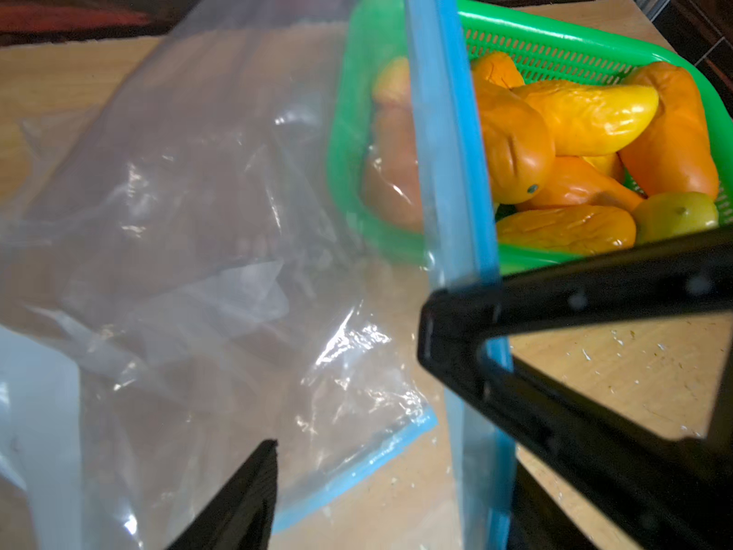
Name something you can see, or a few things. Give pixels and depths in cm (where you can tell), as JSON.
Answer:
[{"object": "green plastic basket", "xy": [543, 43], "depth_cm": 31.7}, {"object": "bag", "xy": [186, 239]}]

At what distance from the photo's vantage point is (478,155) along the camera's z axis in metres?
0.077

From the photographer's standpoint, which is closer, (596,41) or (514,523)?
(514,523)

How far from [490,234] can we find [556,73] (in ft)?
1.259

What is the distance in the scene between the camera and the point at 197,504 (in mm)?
209

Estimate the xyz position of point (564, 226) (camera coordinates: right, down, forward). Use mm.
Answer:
(159, -37, 243)

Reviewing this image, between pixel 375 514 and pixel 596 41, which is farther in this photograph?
pixel 596 41

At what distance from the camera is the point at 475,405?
0.068 metres

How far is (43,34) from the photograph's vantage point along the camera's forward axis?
1.108 feet

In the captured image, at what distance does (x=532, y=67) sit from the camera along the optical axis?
337mm

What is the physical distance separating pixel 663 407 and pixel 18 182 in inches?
24.52

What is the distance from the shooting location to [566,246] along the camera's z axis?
23.5cm

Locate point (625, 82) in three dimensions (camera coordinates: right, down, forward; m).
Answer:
(0.276, -0.192, 0.322)

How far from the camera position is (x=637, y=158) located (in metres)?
0.284

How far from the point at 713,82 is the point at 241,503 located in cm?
81.5

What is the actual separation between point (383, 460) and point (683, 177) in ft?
1.116

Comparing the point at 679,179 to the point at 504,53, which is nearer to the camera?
the point at 679,179

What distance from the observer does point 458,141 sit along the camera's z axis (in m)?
0.079
